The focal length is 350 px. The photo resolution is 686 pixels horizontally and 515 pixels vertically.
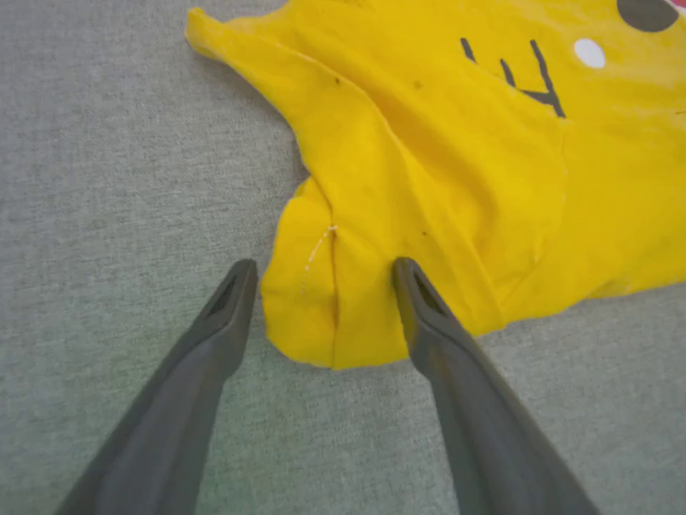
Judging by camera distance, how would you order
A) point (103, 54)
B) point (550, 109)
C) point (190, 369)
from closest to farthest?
point (190, 369) < point (103, 54) < point (550, 109)

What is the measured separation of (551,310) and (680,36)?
0.181 meters

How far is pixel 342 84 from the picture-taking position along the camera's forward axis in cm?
11.9

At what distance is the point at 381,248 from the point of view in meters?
0.109

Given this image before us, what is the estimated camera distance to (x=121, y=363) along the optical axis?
0.100 meters

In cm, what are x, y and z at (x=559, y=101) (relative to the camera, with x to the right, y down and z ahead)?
(9.3, -6.7, 15.3)

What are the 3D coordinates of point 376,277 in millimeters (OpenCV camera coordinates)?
(10, 6, 108)

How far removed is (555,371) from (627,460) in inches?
1.74

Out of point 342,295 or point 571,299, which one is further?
point 571,299

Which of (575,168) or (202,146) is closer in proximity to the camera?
(202,146)

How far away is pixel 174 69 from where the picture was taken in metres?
0.125

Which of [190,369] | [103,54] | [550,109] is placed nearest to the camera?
[190,369]

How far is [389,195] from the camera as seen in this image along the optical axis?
113mm

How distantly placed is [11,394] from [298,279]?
0.092 metres

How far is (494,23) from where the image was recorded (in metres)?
0.158

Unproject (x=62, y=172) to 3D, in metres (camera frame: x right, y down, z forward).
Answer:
(-0.095, -0.029, 0.108)

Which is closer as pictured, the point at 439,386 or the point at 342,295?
the point at 439,386

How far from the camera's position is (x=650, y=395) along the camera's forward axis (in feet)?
0.453

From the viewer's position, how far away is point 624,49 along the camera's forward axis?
17.2 cm

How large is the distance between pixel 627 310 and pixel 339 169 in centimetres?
12.5

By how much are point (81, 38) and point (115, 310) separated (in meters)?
0.109

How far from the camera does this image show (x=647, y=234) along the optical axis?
14.3 centimetres

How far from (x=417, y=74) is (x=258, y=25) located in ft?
0.212
